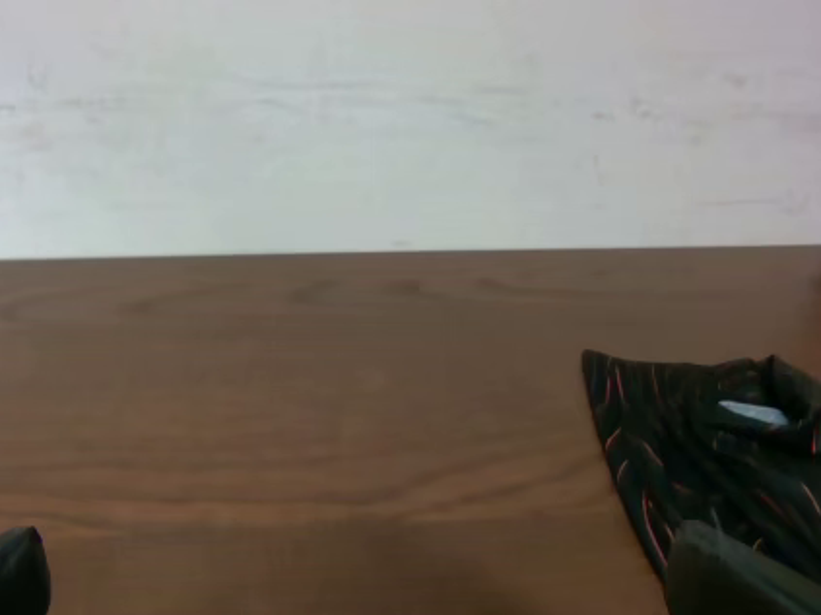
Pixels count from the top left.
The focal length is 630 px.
In the pointing direction, the distance still to close between the jaws and the wavy-lined garment at (742, 453) is 226 mm.
Measured sideways from the fingers, the position of the wavy-lined garment at (742, 453) is 219 mm right.
